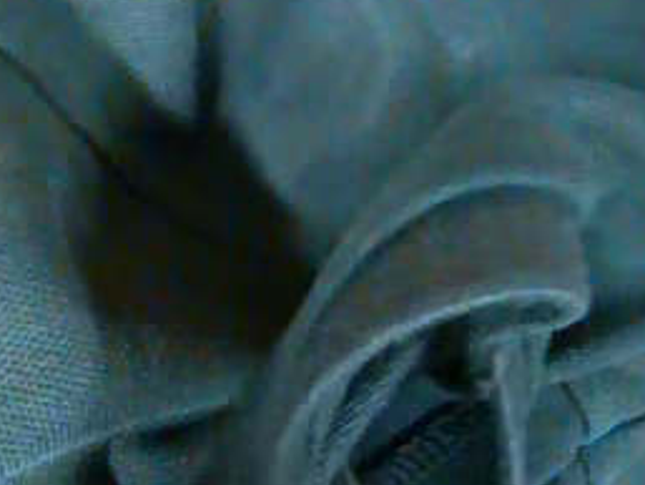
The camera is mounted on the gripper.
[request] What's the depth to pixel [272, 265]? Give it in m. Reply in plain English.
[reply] About 0.134 m from the camera.
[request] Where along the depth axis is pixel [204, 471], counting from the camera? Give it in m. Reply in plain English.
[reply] Around 0.099 m.
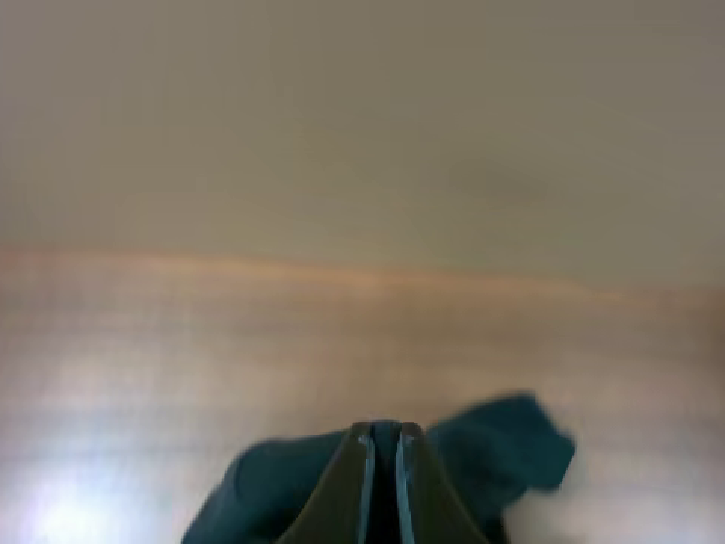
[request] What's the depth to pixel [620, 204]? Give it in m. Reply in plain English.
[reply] About 0.536 m from the camera.
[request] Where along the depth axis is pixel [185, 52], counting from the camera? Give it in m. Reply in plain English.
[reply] Around 0.395 m.
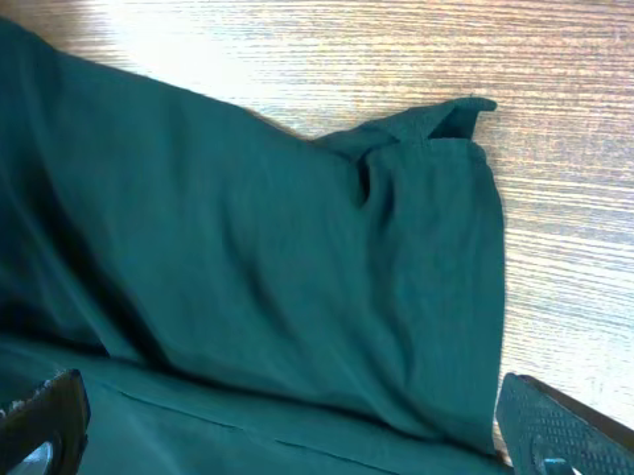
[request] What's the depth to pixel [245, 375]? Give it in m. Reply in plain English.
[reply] About 0.254 m from the camera.
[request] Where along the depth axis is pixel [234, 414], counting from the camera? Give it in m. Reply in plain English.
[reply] Around 0.247 m.
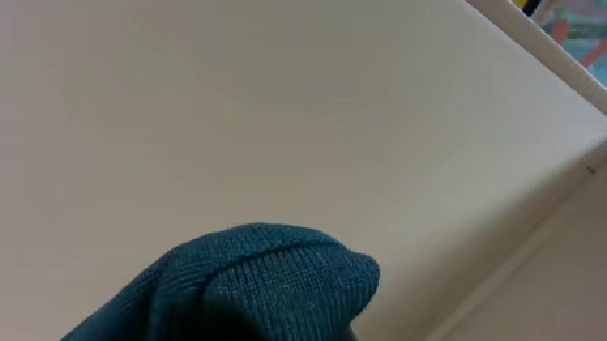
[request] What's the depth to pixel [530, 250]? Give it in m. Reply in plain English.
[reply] About 0.892 m from the camera.
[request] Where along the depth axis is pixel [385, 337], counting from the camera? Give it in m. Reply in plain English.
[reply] Around 0.968 m.
